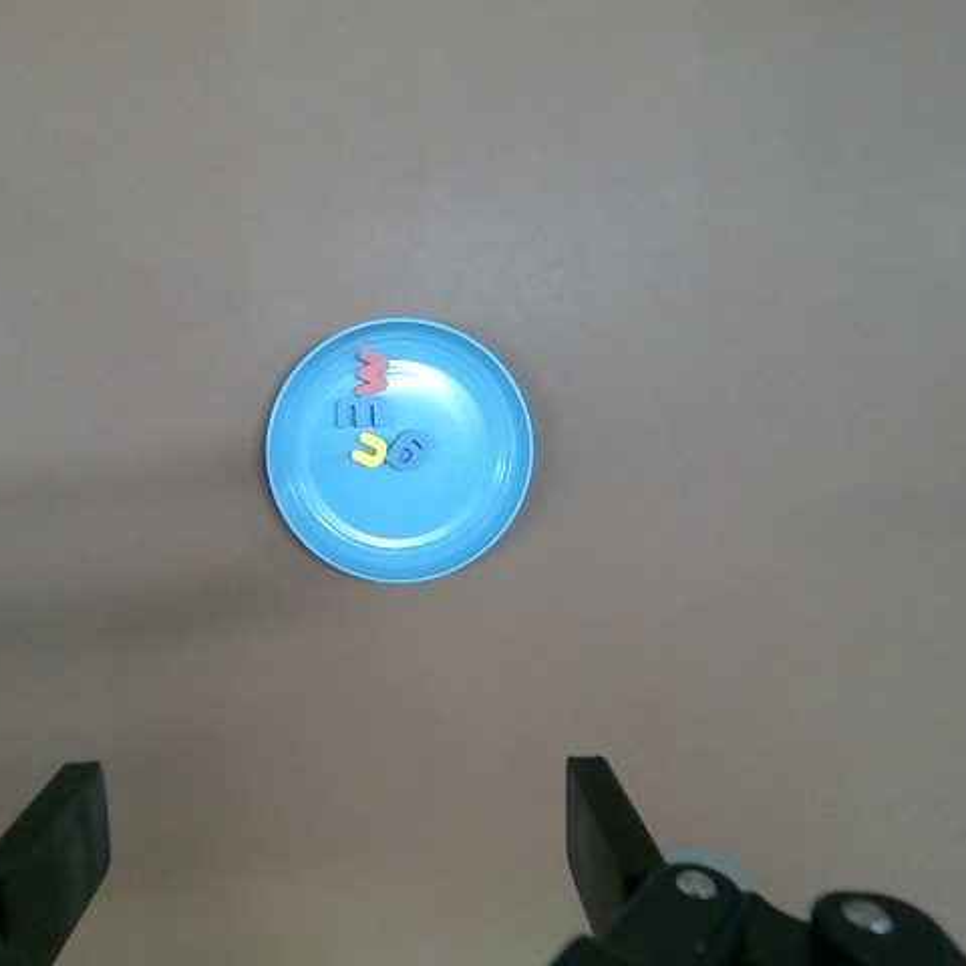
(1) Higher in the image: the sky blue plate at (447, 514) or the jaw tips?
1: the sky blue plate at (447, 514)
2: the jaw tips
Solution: 1
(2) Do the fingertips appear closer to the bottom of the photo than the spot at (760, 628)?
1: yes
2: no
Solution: 1
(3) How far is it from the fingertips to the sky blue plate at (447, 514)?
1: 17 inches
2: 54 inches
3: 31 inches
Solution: 1
